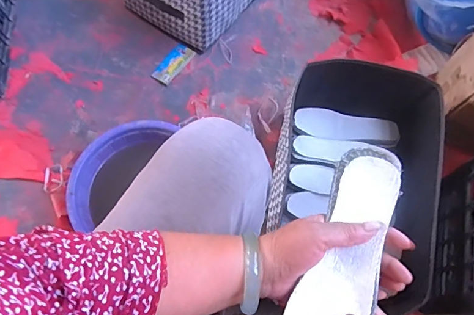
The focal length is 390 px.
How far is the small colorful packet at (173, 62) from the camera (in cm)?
98.8
